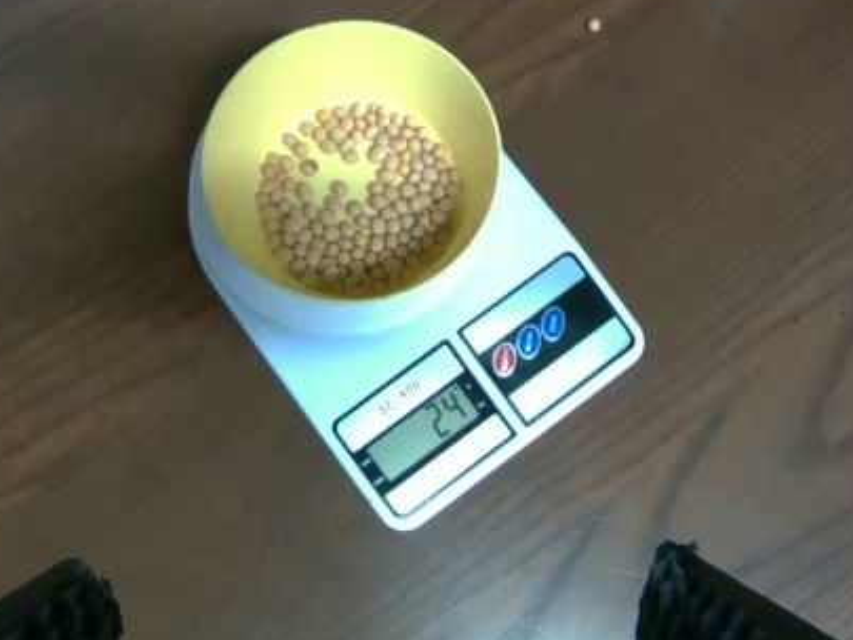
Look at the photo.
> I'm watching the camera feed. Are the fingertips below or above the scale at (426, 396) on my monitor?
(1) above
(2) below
2
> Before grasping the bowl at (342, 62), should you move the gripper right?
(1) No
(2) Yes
1
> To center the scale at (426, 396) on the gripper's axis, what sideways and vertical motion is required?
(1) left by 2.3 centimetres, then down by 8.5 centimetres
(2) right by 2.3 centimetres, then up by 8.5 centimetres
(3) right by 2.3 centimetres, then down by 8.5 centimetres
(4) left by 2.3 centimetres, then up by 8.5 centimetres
3
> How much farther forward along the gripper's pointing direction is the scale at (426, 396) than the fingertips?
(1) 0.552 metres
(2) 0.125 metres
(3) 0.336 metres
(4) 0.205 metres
4
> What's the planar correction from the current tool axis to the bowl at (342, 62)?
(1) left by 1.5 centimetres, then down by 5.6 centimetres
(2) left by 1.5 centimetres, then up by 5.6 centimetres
2
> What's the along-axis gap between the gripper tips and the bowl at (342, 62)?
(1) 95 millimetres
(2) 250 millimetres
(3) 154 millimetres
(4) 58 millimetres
2
